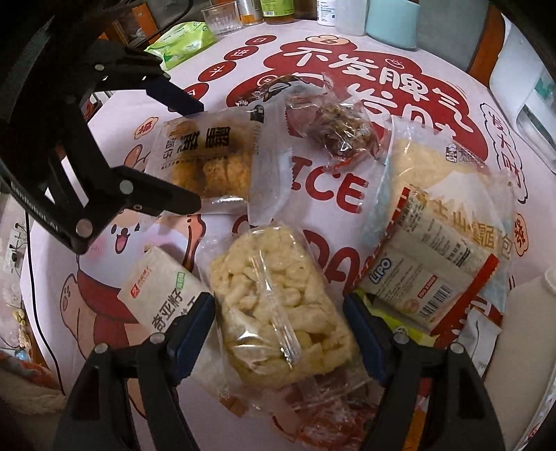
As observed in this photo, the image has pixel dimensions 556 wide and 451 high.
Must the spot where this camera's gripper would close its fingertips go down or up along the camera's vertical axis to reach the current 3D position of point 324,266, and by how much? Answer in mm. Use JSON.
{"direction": "up", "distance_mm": 19}

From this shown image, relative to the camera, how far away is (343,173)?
0.155 meters

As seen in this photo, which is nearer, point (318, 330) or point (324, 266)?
point (318, 330)

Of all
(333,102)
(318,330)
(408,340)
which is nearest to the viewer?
(408,340)

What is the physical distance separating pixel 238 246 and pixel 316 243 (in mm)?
55

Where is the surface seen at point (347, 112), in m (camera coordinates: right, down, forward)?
(0.054, -0.100, 0.139)

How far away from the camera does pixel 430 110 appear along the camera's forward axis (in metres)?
0.172

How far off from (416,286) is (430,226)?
3.6 centimetres

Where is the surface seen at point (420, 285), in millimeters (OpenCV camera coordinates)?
(83, 27, 102)

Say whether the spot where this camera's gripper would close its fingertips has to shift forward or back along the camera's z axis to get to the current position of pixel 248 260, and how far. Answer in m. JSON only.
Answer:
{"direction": "back", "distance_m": 0.022}

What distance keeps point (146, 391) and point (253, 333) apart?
0.056 metres

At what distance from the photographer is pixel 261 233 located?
4.43 inches

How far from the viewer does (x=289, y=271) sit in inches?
4.00

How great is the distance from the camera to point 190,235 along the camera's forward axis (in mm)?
153

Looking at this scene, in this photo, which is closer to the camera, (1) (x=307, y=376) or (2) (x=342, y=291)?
(1) (x=307, y=376)

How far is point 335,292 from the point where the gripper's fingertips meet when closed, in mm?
36

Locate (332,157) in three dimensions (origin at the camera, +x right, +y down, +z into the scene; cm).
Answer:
(4.2, -6.4, 15.4)

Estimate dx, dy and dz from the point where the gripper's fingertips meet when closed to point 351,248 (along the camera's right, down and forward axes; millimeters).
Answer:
(48, -30, 8)

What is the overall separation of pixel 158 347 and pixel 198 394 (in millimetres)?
91

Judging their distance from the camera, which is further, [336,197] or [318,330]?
[336,197]

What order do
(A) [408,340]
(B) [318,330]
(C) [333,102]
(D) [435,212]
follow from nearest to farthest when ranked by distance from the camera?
(A) [408,340], (B) [318,330], (D) [435,212], (C) [333,102]

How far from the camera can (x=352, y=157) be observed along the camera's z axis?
0.145m

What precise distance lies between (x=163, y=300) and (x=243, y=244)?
0.074 meters

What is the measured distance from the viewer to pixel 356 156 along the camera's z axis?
0.144 meters

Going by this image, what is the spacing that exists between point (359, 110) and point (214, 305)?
0.703 feet

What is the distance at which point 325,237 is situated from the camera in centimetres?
14.2

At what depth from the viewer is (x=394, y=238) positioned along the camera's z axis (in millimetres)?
102
